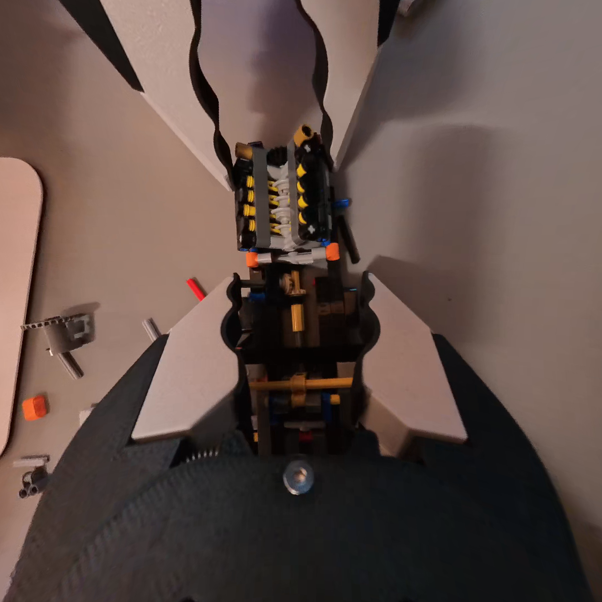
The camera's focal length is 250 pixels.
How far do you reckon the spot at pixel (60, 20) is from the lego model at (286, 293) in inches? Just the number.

10.8

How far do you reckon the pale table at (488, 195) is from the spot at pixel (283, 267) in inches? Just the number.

5.1

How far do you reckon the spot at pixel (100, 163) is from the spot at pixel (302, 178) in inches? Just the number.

6.3

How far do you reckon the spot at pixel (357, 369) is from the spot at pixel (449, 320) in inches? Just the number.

4.1

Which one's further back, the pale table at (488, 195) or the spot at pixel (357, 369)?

pale table at (488, 195)

